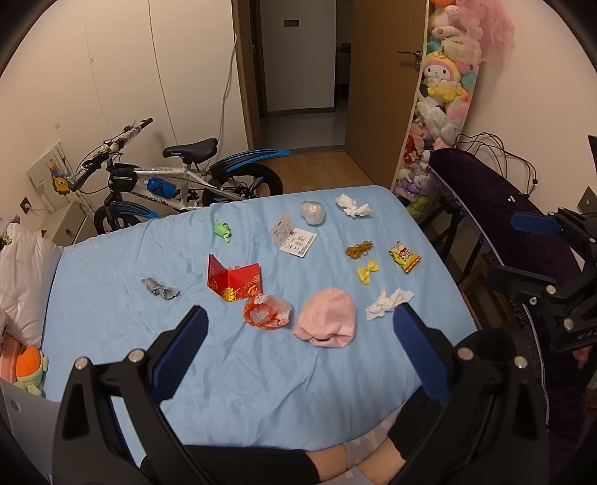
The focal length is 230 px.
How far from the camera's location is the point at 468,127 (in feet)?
2.390

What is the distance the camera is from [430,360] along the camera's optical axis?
2.87 inches

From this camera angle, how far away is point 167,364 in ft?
0.231

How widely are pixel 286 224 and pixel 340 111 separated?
2.845 m

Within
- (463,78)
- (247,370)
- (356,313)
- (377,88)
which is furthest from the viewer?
(377,88)

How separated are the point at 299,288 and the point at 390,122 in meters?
1.171

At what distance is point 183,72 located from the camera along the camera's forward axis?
76.8 cm

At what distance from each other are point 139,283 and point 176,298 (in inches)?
5.91

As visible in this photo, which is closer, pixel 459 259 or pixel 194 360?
pixel 194 360

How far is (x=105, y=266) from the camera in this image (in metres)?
0.563

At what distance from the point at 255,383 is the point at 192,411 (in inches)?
5.96

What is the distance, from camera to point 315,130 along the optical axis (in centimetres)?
227.5

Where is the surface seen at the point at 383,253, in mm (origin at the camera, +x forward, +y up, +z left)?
(579, -26, -221)

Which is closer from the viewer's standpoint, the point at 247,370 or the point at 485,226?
the point at 247,370

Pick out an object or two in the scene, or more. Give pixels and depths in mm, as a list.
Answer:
- yellow snack packet (403, 256): 539 mm
- orange crumpled wrapper (267, 311): 446 mm
- red folded card (233, 280): 535 mm
- grey wad (160, 288): 505 mm
- yellow bow (365, 271): 540 mm
- bicycle (178, 183): 974 mm

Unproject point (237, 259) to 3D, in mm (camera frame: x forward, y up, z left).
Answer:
(579, -41, 163)

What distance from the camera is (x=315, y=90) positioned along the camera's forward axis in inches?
96.70

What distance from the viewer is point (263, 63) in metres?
2.048
